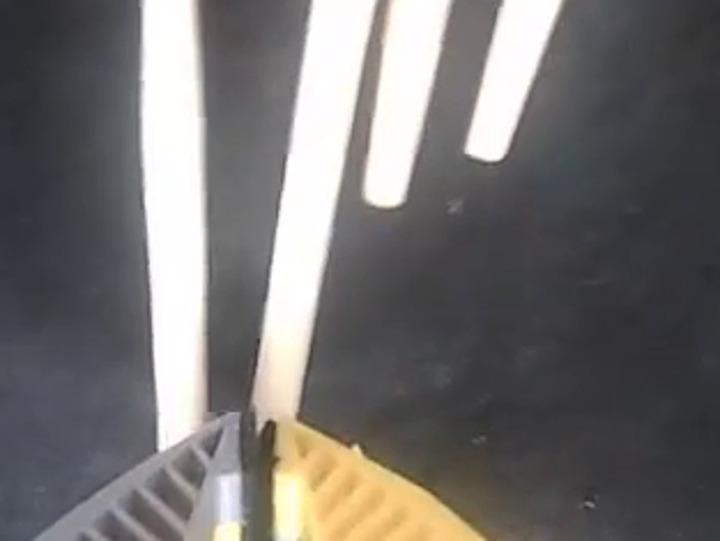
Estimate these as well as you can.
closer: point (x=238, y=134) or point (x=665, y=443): point (x=238, y=134)
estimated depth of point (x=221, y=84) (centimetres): 11.2
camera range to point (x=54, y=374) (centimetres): 12.7
